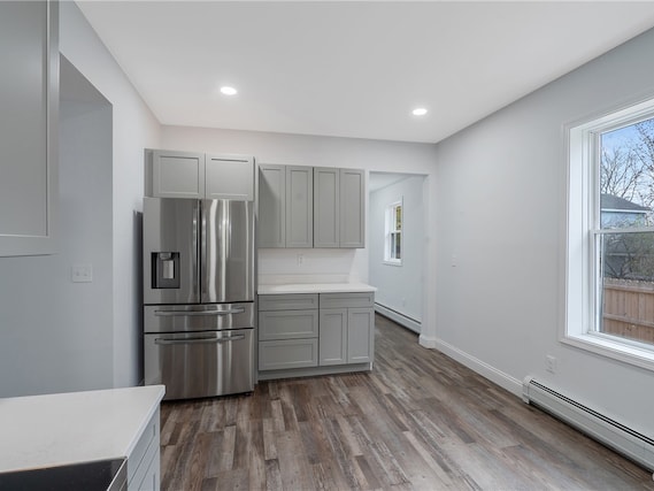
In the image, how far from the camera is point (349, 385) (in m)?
3.16

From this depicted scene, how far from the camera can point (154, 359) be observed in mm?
2801

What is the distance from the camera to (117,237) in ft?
7.94

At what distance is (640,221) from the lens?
216 cm

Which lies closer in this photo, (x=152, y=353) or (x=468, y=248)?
(x=152, y=353)

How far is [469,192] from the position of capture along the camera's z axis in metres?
3.63

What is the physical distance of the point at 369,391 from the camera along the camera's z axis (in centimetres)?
302

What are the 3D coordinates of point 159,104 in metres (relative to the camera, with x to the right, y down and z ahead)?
(-1.56, -1.32, 3.09)

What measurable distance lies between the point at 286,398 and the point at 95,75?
276 centimetres

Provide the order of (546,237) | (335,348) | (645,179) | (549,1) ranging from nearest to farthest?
(549,1), (645,179), (546,237), (335,348)

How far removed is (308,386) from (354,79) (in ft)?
8.99

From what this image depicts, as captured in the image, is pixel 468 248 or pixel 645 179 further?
pixel 468 248

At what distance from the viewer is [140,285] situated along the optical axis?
115 inches

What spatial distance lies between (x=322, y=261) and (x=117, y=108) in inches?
96.1

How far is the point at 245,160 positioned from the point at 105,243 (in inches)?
58.2

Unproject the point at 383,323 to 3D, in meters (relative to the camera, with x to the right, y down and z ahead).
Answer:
(0.96, 1.33, 5.57)

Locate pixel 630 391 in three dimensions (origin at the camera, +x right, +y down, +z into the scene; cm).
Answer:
(192, 92, 205)

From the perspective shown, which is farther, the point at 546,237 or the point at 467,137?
the point at 467,137

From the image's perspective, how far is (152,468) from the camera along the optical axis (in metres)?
1.04

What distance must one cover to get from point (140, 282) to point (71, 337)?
0.77 meters

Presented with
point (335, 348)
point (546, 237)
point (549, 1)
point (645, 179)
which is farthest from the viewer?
point (335, 348)

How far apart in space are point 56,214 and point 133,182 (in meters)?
2.07

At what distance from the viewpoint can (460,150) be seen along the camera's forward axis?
12.4ft
